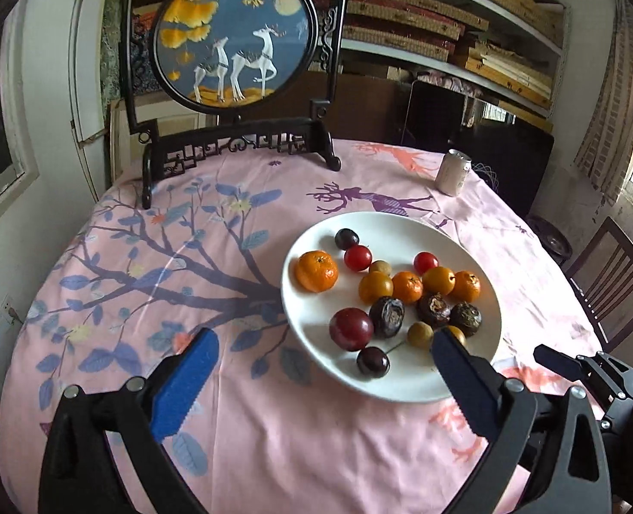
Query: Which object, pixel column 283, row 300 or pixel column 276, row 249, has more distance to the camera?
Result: pixel column 276, row 249
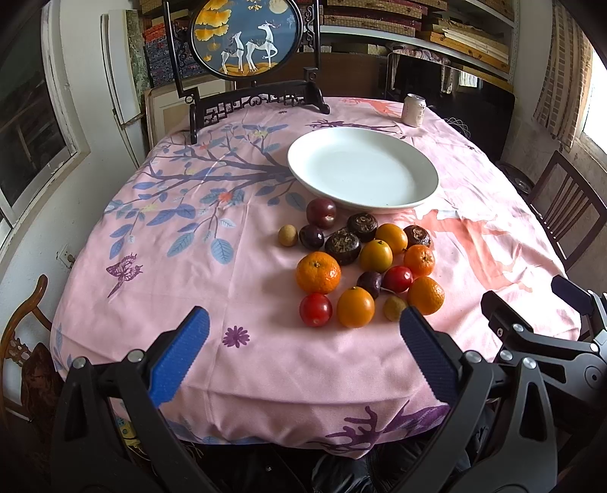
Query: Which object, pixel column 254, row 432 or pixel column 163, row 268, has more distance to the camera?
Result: pixel column 163, row 268
